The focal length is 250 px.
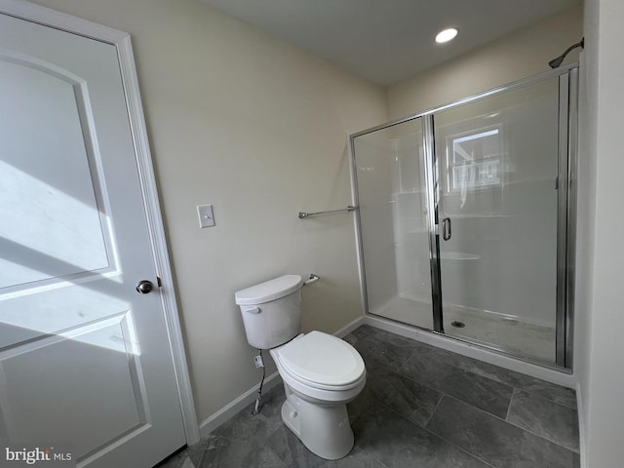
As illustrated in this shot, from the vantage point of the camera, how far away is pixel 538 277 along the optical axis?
2.04 metres

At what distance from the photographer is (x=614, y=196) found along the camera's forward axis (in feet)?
2.54

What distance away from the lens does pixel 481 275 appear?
2311mm

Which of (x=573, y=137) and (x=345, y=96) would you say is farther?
(x=345, y=96)

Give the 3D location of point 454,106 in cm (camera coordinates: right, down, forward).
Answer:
(94, -84, 167)

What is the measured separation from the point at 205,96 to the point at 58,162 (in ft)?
2.37

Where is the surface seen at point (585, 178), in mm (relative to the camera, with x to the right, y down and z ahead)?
(1269, -256, 1170)

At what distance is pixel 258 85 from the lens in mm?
1577

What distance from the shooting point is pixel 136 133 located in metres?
1.12

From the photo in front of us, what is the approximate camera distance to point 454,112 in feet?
7.12

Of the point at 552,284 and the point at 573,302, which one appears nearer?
the point at 573,302

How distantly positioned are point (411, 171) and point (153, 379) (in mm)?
2516

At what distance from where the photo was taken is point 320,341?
1350mm

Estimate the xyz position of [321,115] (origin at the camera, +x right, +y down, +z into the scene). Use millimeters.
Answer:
(73, -928, 1976)

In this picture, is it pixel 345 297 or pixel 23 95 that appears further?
pixel 345 297

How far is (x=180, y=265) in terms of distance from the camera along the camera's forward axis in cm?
128

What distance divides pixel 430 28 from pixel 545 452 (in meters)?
2.46

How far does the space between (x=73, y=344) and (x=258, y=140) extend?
52.3 inches

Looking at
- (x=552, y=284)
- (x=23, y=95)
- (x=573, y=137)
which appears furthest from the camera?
(x=552, y=284)

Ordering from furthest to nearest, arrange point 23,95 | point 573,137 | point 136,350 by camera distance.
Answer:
point 573,137
point 136,350
point 23,95

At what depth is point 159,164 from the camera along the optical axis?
1.20m

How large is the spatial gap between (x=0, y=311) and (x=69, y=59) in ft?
3.16

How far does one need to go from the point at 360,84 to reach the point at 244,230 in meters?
1.79
